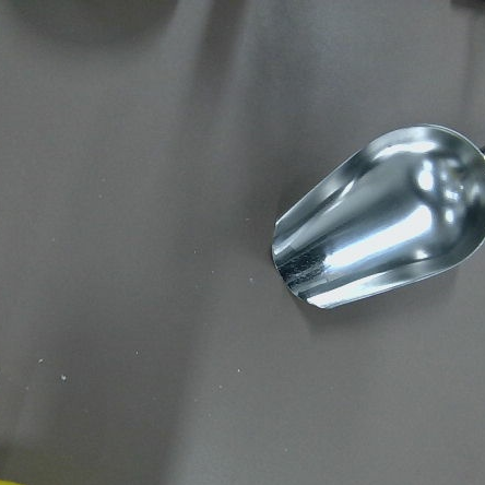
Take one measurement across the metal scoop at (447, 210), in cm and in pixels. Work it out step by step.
Actual size ≈ 9.3 cm
Opposite edges: (417, 125), (465, 261)
Size in the image = √((465 - 417)² + (261 - 125)²) = 144 px
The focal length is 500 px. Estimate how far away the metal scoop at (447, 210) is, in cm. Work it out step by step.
Depth = focal length · actual size / size in the image = 500 · 9.3 / 144 = 32.3 cm
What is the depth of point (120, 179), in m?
0.360
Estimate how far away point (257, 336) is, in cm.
35.1
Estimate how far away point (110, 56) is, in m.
0.370
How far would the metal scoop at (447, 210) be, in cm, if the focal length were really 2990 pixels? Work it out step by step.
Depth = focal length · actual size / size in the image = 2990 · 9.3 / 144 = 193.1 cm
